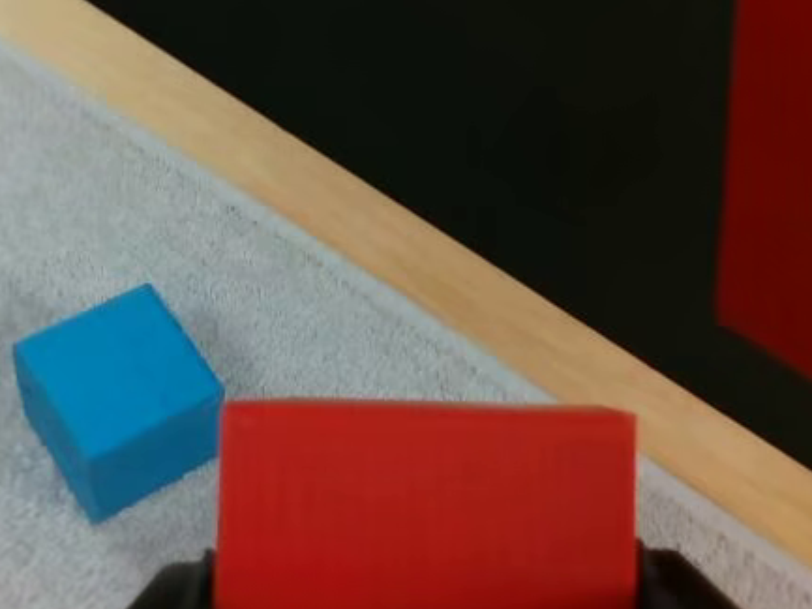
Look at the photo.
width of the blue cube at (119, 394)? approximately 1.9 in
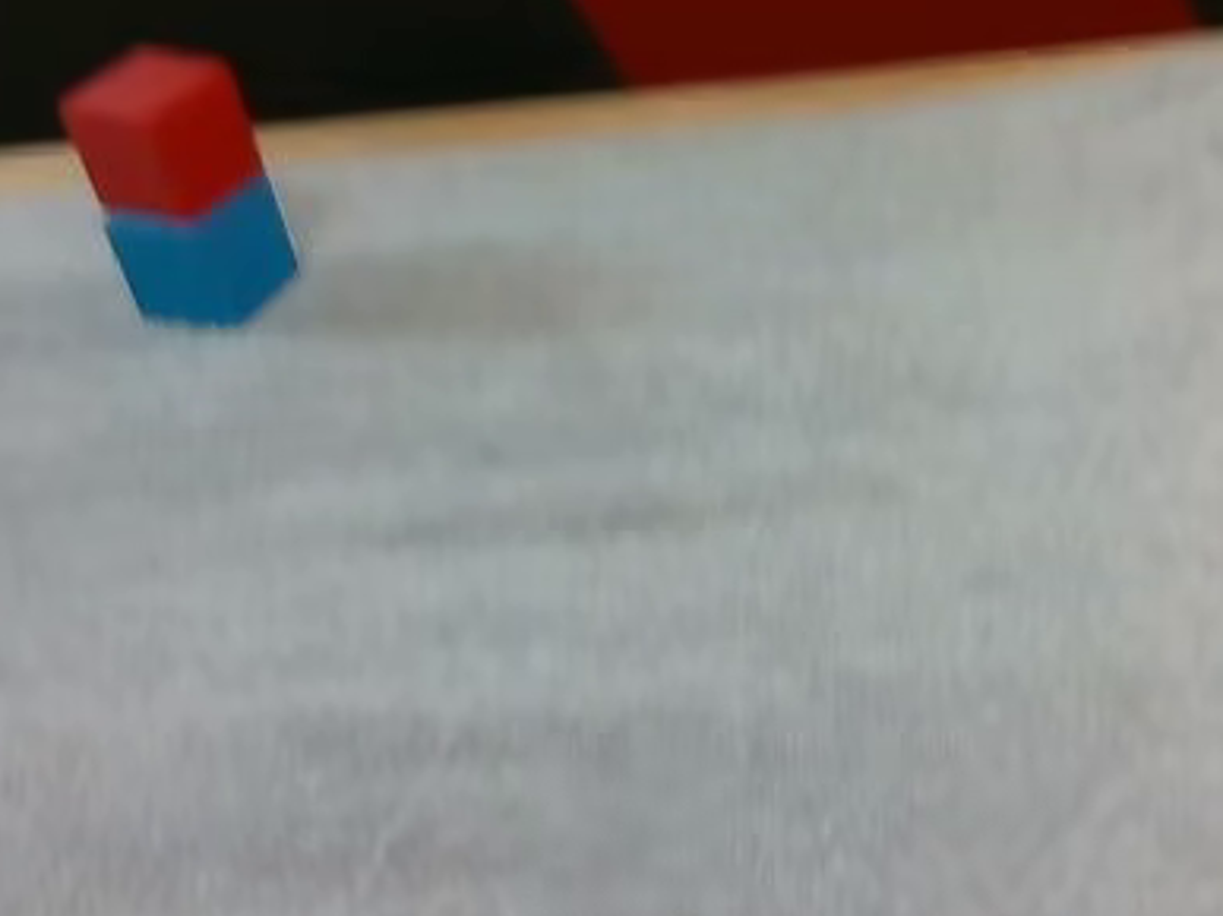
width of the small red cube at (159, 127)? approximately 2.1 in
